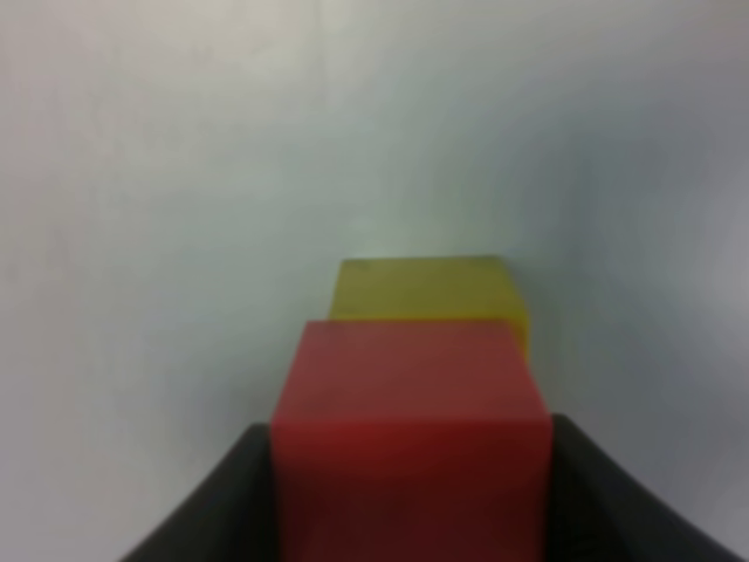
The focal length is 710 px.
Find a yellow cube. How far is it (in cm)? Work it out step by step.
Pixel: (427, 294)
Opposite edges: (339, 274), (527, 311)
Apparent size = sqrt((527 - 339)^2 + (311 - 274)^2) = 192 px
True size: about 4.6 cm
Distance from the camera = focal length * true size / apparent size = 710 * 4.6 / 192 = 17.0 cm
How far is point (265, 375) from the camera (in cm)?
18.2
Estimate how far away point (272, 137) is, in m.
0.169
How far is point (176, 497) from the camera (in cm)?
19.4
